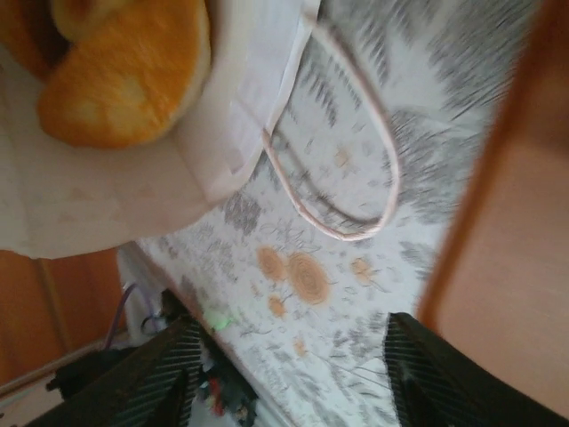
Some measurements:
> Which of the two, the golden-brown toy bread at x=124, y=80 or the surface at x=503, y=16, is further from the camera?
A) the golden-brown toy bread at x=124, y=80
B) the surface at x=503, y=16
A
